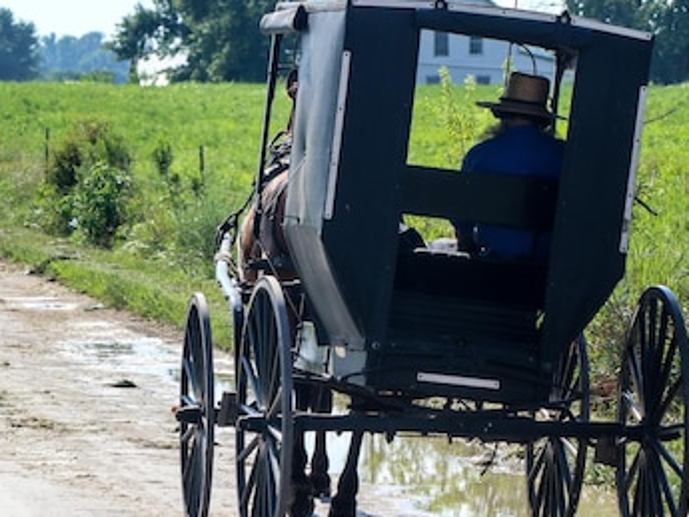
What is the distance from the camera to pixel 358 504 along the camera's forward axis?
10638mm

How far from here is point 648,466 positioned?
29.1 ft

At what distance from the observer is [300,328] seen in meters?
9.40

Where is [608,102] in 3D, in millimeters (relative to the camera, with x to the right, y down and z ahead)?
(1126, -666, 8428)

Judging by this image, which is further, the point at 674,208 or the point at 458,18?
the point at 674,208

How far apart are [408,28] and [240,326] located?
187cm

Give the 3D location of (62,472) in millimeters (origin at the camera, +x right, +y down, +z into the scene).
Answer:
(-1556, 1181, 10949)

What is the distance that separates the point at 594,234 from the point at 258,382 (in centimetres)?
169

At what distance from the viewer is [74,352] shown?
16478mm

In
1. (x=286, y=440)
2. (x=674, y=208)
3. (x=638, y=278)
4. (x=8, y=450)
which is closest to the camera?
(x=286, y=440)

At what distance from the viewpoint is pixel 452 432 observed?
845 cm

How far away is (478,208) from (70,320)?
10635 mm

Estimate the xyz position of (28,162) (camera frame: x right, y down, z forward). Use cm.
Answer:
(-531, -161, 3338)

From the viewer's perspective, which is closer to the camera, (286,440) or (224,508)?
(286,440)

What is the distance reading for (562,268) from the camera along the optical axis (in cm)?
844

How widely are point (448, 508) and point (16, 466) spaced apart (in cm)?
243

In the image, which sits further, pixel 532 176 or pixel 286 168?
pixel 286 168

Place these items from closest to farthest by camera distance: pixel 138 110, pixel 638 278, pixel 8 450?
pixel 8 450 → pixel 638 278 → pixel 138 110

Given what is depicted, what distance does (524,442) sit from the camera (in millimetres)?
9118

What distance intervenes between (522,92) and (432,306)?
1.13 m

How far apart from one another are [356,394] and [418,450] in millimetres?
3769

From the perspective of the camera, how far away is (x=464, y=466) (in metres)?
11.9

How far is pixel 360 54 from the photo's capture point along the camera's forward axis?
833 centimetres
